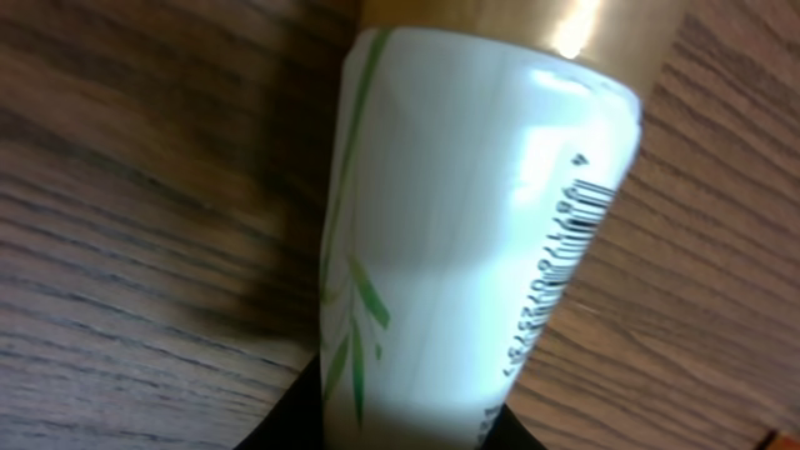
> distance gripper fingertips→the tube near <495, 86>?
69 mm.
